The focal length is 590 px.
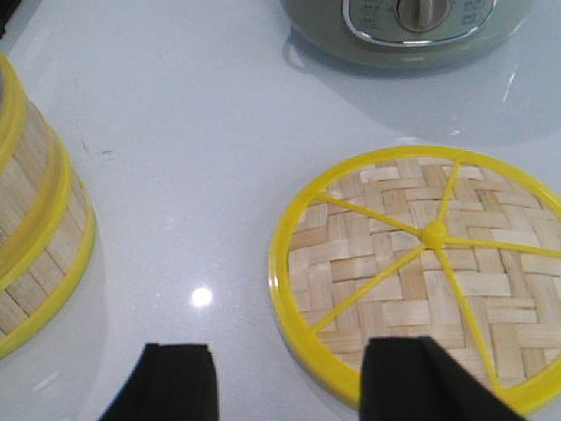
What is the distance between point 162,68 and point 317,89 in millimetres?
157

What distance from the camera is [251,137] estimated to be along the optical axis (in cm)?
51.8

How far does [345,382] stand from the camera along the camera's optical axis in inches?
13.83

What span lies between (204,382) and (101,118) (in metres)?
0.492

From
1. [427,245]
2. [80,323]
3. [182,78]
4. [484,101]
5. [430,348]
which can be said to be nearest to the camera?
[430,348]

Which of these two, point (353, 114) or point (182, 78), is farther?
point (182, 78)

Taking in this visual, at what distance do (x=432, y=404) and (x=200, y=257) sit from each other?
0.360m

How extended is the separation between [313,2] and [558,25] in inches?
9.90

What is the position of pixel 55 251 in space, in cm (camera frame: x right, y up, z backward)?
(-15.2, -2.8, -40.0)

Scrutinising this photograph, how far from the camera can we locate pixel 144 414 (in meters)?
0.083

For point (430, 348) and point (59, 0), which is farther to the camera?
point (59, 0)

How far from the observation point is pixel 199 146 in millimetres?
514

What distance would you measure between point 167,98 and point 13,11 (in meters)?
0.245

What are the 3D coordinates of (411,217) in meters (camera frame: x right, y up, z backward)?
(0.090, -0.005, -0.404)

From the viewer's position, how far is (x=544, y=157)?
480mm

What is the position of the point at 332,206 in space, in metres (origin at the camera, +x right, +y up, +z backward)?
(0.038, 0.003, -0.430)

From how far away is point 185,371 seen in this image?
93 millimetres

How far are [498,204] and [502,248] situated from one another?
0.042 meters

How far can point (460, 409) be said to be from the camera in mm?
82

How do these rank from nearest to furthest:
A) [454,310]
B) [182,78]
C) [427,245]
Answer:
[454,310] → [427,245] → [182,78]

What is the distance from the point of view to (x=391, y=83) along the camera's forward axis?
55.0 cm

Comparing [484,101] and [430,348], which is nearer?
[430,348]

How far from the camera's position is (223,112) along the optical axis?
54.1 centimetres
